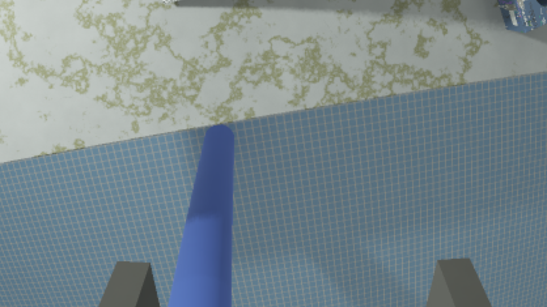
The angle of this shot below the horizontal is 71 degrees.
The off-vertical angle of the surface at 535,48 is 90 degrees.
